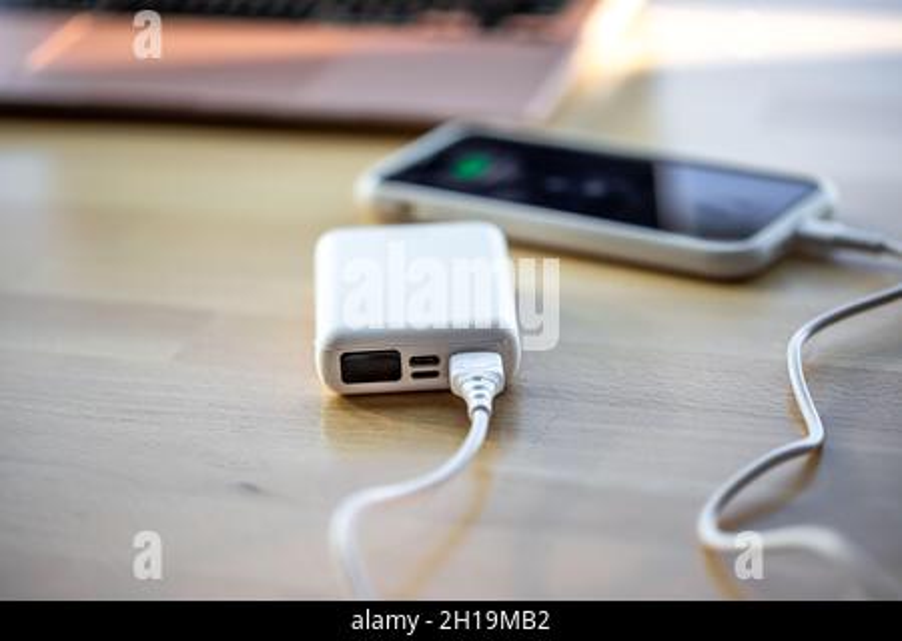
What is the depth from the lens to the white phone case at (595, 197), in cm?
71.4
